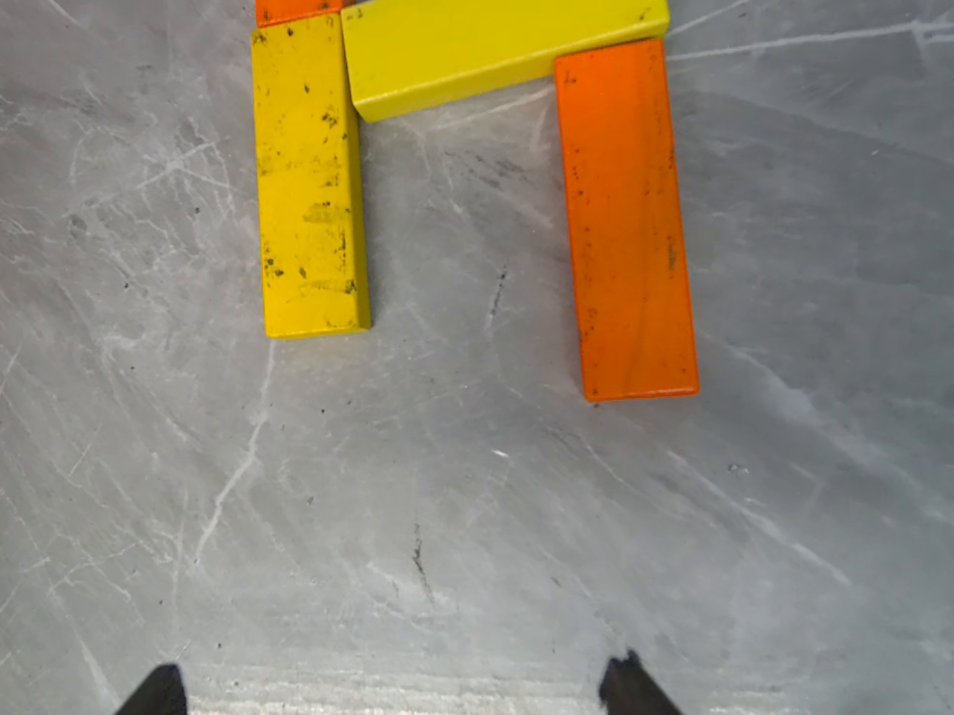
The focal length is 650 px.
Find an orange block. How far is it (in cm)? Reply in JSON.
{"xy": [614, 82], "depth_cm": 17.6}
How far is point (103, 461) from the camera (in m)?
0.221
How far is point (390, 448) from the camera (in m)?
0.198
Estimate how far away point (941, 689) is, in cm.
16.2
